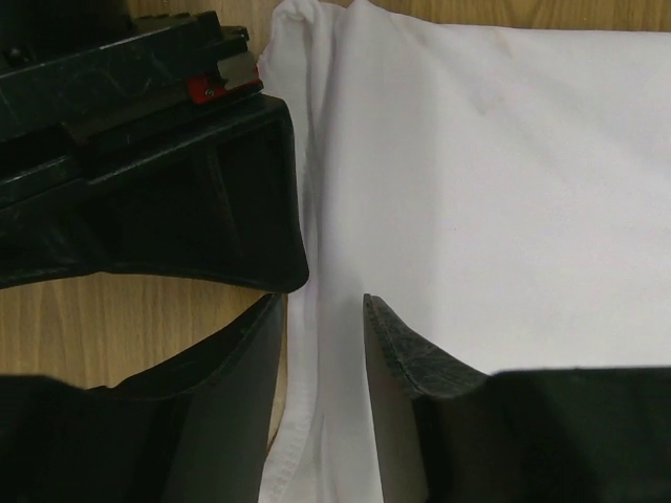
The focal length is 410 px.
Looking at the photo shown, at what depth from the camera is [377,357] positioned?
0.319ft

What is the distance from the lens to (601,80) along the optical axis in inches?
6.32

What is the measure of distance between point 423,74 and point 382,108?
20 mm

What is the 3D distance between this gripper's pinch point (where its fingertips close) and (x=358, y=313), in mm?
26

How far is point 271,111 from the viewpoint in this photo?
0.348 ft

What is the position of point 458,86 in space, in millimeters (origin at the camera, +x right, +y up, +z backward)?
(47, 66, -158)

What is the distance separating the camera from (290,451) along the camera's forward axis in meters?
0.196

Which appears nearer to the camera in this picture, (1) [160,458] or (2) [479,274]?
(1) [160,458]

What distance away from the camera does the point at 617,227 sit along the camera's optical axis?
158 mm

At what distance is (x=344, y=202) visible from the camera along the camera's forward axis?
0.526 ft

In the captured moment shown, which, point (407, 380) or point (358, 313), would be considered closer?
point (407, 380)

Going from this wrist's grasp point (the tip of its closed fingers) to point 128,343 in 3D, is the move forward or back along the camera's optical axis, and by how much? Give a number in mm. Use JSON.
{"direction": "forward", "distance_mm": 36}

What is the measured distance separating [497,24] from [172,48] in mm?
153

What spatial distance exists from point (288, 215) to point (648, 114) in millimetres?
148

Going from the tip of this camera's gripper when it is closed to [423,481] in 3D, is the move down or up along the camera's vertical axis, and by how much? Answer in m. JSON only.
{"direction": "down", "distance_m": 0.018}

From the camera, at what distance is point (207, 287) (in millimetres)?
185

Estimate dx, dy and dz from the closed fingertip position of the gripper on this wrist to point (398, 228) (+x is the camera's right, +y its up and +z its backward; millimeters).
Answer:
(30, 27, -13)

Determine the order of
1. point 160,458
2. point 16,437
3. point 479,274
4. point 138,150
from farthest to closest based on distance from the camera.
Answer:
point 479,274
point 138,150
point 160,458
point 16,437

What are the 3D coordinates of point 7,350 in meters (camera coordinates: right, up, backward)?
(-0.148, -0.042, -0.182)

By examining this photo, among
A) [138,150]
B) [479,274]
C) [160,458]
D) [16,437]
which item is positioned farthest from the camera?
[479,274]

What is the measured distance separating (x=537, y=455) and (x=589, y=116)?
0.560 feet

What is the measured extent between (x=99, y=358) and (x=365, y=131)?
6.09 inches

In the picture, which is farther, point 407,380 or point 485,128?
point 485,128

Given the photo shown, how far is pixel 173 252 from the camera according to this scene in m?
0.121

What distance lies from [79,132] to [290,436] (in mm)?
158

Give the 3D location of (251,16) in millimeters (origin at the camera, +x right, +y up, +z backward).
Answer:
(-37, 103, -173)

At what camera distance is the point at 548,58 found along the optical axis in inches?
6.31
